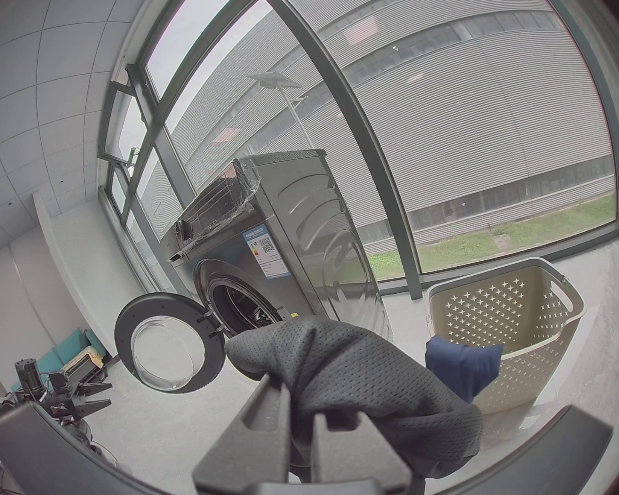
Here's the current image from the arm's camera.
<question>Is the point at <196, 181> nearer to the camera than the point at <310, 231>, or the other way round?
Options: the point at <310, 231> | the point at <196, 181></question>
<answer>the point at <310, 231></answer>
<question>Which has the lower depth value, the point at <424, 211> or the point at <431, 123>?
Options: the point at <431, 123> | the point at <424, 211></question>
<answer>the point at <431, 123></answer>
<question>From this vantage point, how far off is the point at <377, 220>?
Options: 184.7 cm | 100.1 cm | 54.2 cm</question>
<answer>100.1 cm</answer>
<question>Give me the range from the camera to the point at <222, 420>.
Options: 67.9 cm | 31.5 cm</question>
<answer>67.9 cm</answer>
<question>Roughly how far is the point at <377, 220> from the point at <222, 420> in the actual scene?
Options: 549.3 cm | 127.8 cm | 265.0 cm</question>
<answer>127.8 cm</answer>
